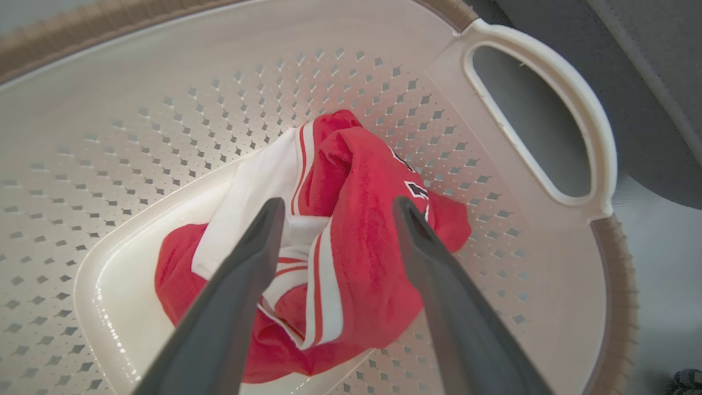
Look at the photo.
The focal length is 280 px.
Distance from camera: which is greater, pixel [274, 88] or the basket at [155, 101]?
Farther: pixel [274, 88]
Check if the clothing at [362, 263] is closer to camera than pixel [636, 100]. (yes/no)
yes
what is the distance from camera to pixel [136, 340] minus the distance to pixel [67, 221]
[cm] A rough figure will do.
Roughly 4cm.
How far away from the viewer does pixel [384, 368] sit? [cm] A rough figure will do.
About 20cm.
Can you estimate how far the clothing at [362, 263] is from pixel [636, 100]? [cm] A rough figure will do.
Looks like 30cm.
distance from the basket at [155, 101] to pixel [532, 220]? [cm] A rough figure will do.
My estimate is 21cm.
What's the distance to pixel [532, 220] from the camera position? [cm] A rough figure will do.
I'd say 16cm.
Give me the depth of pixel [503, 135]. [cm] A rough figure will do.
That's 15cm.
